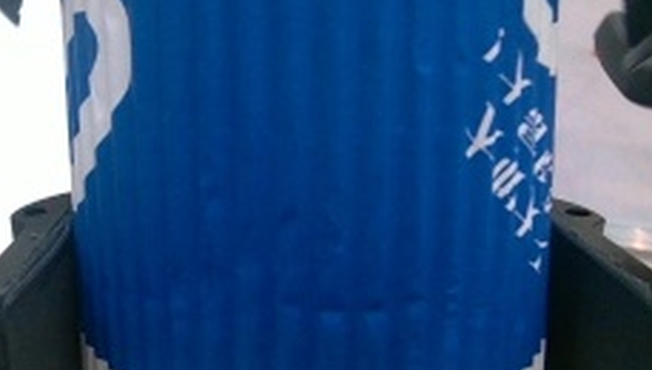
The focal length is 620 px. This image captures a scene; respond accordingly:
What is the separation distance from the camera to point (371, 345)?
0.065 meters

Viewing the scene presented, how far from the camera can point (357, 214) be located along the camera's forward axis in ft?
0.204

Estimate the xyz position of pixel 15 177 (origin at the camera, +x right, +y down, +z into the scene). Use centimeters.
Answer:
(-15.5, -0.4, 29.2)

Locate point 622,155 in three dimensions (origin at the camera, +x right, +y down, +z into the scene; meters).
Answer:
(0.698, -0.068, 1.587)

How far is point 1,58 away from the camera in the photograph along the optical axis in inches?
15.16

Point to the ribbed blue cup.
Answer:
(308, 237)

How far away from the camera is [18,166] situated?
299mm

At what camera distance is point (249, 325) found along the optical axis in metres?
0.065

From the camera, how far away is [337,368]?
0.066 m

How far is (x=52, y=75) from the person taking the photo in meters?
0.375

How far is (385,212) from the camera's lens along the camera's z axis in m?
0.063

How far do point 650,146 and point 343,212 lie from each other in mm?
1759
